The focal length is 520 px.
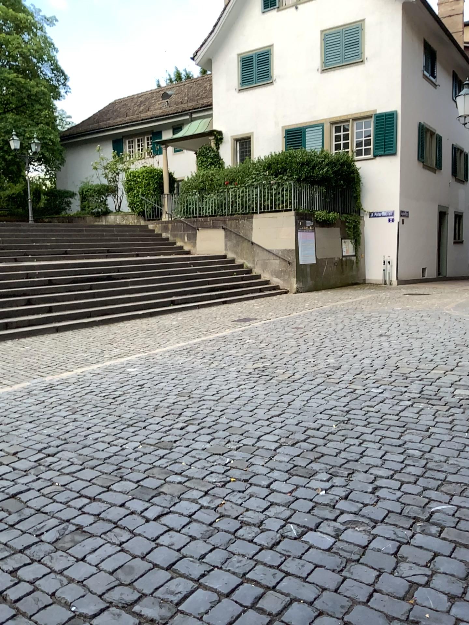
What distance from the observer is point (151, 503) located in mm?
2928

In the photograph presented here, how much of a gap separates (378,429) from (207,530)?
1.72 metres

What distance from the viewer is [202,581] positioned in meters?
2.23

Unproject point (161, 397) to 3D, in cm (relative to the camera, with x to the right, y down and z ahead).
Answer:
(-71, 83, 495)

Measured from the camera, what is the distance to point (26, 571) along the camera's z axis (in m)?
2.37

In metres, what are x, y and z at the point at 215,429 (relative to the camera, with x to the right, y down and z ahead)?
(-0.16, 0.92, 4.02)

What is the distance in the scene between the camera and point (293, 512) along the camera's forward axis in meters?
2.74

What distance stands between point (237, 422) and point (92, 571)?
195 cm

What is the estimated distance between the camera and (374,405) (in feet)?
14.4

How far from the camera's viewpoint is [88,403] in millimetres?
4934

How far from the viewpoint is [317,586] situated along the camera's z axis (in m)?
2.16

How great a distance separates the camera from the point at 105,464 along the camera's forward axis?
3496mm

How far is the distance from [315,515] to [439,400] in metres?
2.18

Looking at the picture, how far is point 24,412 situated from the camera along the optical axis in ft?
15.5

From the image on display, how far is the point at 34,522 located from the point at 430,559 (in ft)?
6.61

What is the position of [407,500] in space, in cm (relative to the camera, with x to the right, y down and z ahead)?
(93, 103, 281)
